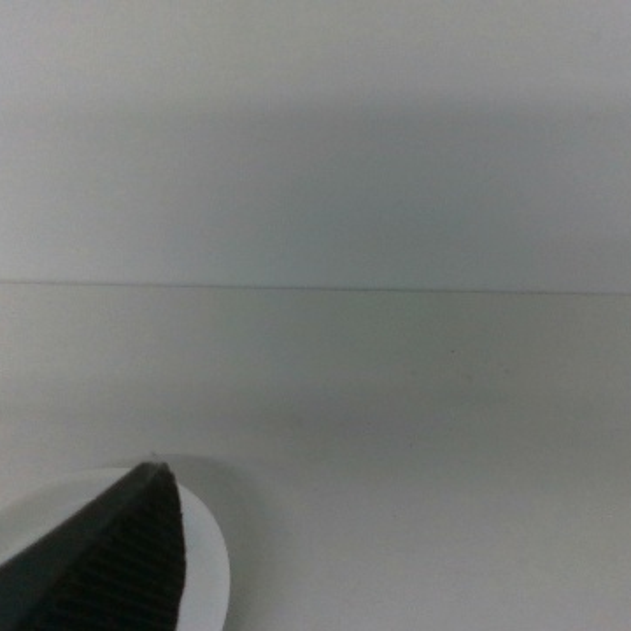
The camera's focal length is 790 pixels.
> Tell me whether the pale bowl near (46, 553) sits left of the fingers. Write 1 for yes and 0 for no.
1
